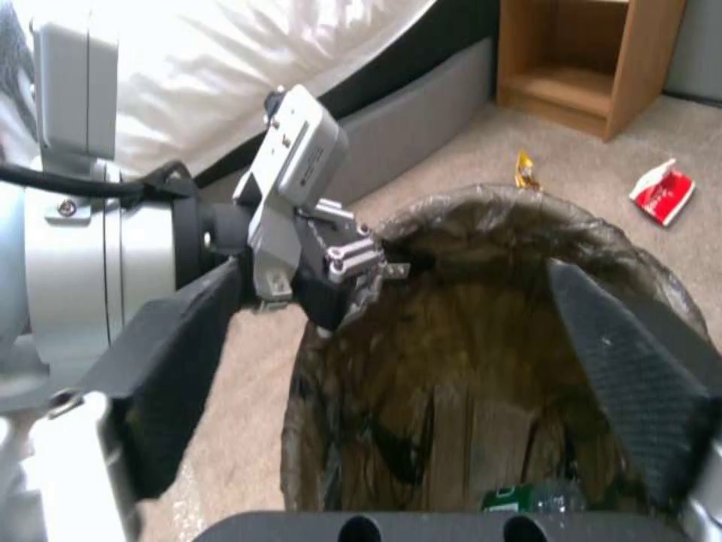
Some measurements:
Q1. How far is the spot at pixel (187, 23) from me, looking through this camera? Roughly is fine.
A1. Depth: 67 cm.

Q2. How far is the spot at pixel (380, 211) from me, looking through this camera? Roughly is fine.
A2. Depth: 103 cm.

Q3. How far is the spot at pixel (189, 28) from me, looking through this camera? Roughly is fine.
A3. Depth: 67 cm.

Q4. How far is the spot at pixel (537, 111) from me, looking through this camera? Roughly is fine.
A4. Depth: 119 cm.

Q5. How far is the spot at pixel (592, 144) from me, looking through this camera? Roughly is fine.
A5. Depth: 104 cm.

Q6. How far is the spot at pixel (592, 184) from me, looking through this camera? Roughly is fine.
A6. Depth: 94 cm.

